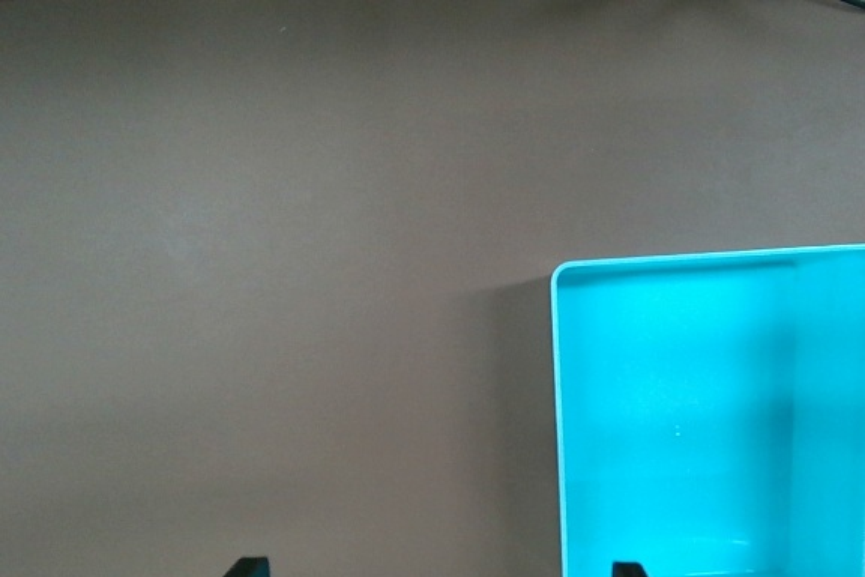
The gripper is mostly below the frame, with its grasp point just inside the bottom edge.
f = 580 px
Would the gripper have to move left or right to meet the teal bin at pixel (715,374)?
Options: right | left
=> right
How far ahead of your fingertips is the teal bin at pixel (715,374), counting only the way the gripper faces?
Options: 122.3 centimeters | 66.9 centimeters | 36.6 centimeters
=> 36.6 centimeters
